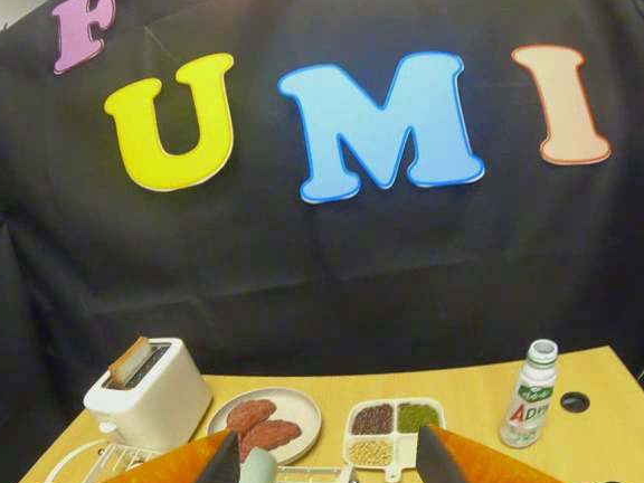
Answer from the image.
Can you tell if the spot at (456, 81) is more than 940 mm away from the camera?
no

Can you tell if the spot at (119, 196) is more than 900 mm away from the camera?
no

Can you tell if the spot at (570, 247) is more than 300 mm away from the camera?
yes

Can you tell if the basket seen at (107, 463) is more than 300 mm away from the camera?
yes

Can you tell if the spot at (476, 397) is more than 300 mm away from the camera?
yes

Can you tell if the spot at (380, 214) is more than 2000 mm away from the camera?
no

